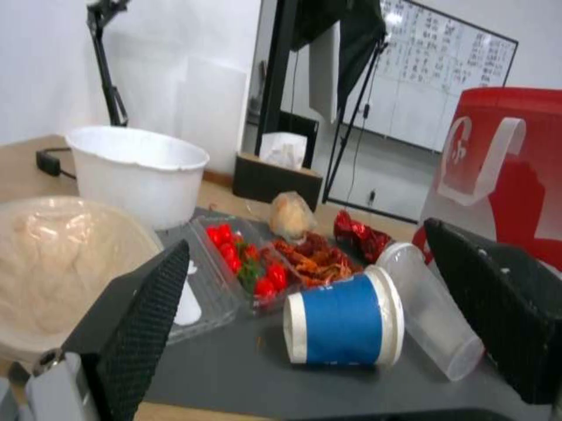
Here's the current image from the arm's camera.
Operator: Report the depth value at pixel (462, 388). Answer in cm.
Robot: 31.9 centimeters.
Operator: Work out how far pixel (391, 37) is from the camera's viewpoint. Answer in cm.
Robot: 235.0 centimeters.
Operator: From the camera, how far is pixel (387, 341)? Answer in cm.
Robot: 28.0 centimeters.
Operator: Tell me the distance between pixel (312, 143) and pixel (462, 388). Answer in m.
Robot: 2.404 meters.
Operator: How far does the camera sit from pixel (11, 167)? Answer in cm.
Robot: 51.1 centimeters.
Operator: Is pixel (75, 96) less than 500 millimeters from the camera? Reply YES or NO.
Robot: NO.
